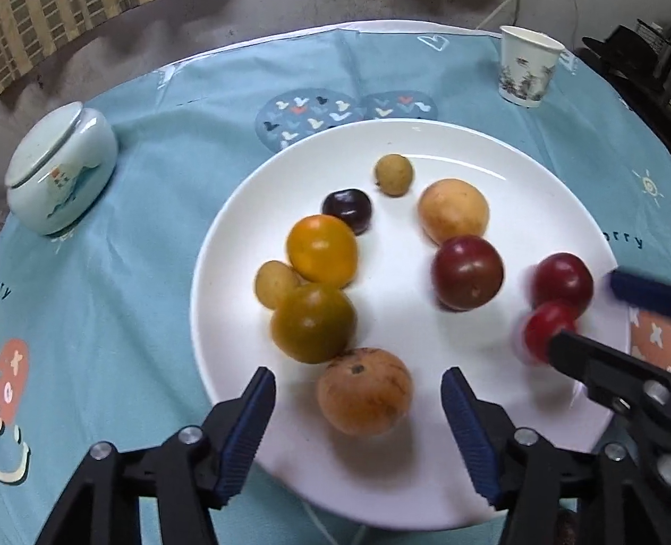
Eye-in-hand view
(1) Check if the white plate located at 543,173 is closer to camera than the brown fruit located at 365,391.
Solution: No.
(2) Depth estimate for the point at 536,452, please.
Solution: 6.0 cm.
(3) Which sits in front relative to the camera, the point at 436,484 or the point at 412,116?
Solution: The point at 436,484.
(4) Say the depth of the point at 518,197.
Solution: 20.3 cm.
